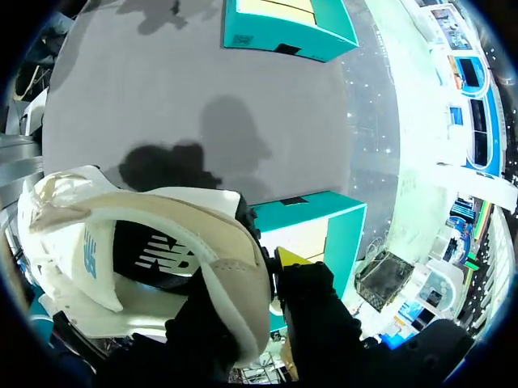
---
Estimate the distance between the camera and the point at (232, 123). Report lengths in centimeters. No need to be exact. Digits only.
36
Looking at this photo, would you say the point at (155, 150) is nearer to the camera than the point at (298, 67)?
yes
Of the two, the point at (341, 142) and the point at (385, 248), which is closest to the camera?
point at (341, 142)
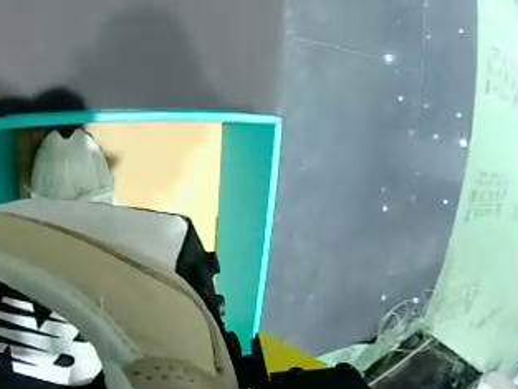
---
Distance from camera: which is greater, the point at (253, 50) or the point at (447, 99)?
point at (447, 99)
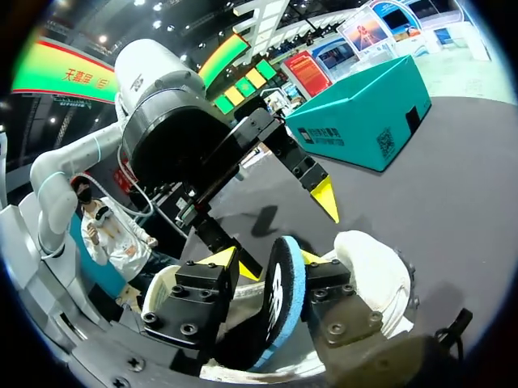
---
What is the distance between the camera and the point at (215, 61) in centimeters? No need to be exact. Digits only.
543
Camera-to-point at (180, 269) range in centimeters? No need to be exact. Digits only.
8
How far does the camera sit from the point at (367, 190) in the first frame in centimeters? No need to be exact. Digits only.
164
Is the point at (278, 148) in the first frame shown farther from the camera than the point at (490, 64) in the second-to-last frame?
no
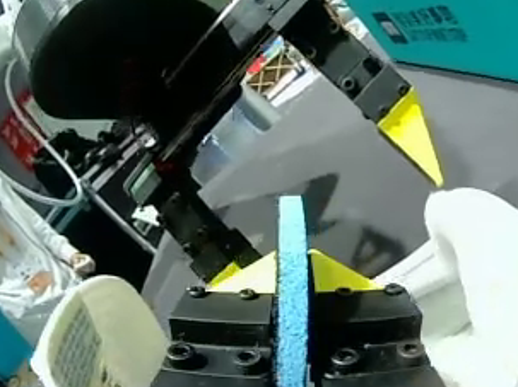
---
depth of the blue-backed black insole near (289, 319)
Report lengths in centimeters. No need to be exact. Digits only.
8
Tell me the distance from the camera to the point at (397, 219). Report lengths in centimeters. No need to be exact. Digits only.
28
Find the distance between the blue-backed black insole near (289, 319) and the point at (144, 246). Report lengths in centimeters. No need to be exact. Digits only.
209
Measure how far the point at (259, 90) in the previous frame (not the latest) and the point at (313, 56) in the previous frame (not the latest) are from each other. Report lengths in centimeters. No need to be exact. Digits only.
301
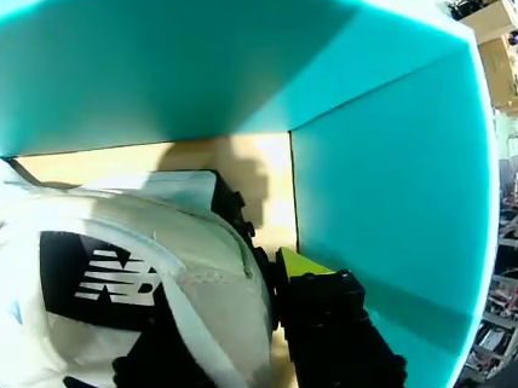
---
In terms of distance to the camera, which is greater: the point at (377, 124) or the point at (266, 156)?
point at (266, 156)
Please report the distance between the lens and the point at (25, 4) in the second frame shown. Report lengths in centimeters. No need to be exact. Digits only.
32
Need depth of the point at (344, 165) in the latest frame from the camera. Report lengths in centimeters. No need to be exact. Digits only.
11
